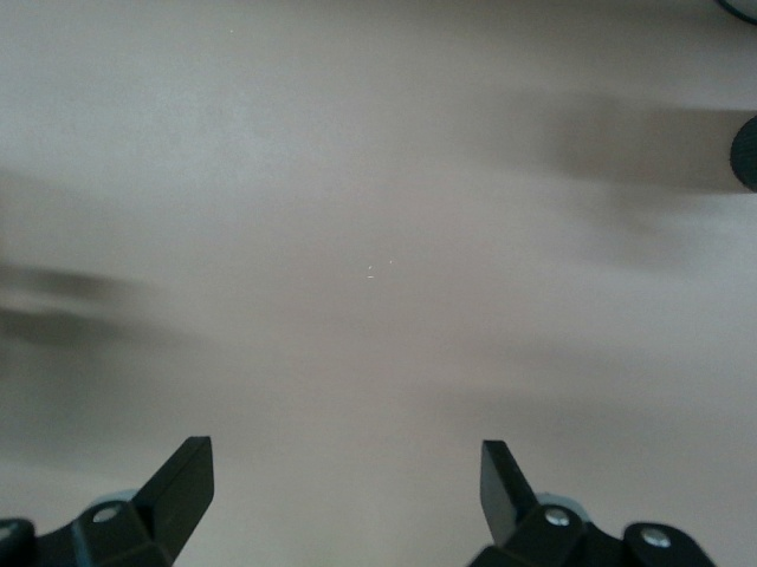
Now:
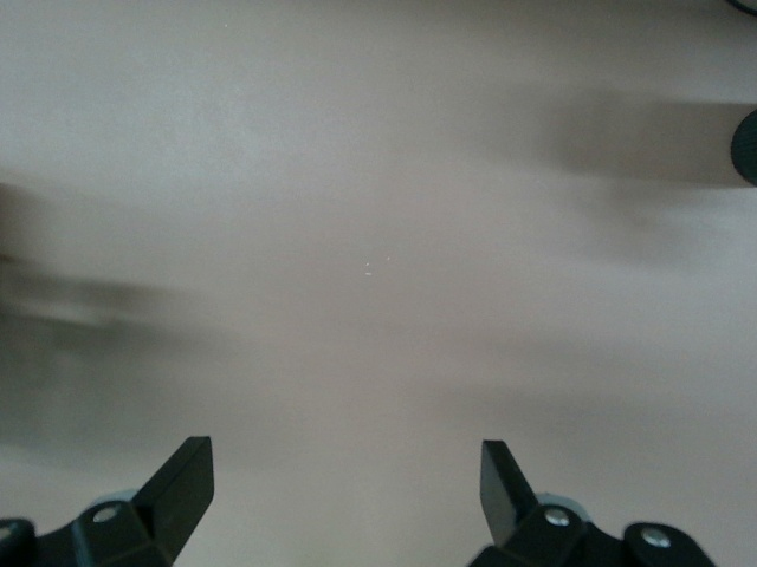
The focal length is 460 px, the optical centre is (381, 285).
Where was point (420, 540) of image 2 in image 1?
[421, 543]
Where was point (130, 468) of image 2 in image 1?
[132, 469]
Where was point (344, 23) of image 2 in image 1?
[348, 28]
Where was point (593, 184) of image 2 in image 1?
[594, 189]
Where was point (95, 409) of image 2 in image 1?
[97, 410]
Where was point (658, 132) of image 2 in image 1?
[658, 138]
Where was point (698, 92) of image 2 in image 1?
[698, 99]
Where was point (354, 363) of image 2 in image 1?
[356, 365]
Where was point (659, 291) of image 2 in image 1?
[659, 295]
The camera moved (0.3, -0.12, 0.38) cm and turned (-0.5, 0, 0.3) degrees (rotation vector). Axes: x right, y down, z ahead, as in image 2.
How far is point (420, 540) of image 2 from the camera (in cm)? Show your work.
Same point in image 1: (421, 543)
Lens distortion: small
Without the rotation = (421, 543) rotated by (0.5, 0, -0.3) degrees = (422, 538)
Parallax in x = 422 − 420 = 2 px, too small to triangulate
Depth by eye ≈ 63.8 cm
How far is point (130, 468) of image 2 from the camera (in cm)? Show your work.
Same point in image 1: (132, 469)
Lens distortion: small
Without the rotation = (132, 469) rotated by (0.5, 0, -0.3) degrees = (134, 466)
Parallax in x = 134 − 130 = 4 px, too small to triangulate
Depth by eye ≈ 63.9 cm
